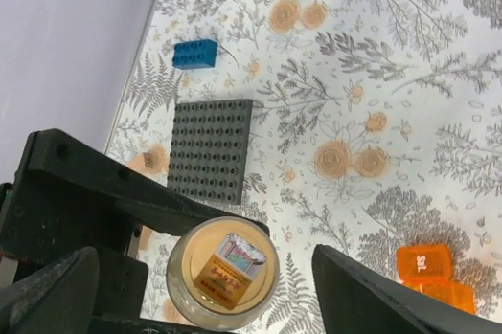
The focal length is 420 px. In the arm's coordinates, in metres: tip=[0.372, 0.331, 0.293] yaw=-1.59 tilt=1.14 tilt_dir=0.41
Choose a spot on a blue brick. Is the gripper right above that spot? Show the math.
Blue brick: pixel (195, 53)
Spot straight below the gripper: (425, 247)
Error right in the image ~ -0.262 m
Error up in the image ~ 0.254 m
Image right, in the arm's axes = (cos(yaw), sin(yaw)) = (cos(-1.59), sin(-1.59)) = (-0.019, -1.000)
Image up, in the arm's axes = (-sin(yaw), cos(yaw)) = (1.000, -0.019)
Move = error right * image right + error up * image up = -0.262 * (-0.019, -1.000) + 0.254 * (1.000, -0.019) = (0.259, 0.257) m
New position = tip + move = (0.372, 0.331) + (0.259, 0.257) = (0.631, 0.588) m
Distance to move = sqrt(0.259**2 + 0.257**2) = 0.365 m
Lined up (within 0.02 m)? 0.365 >= 0.02, so no
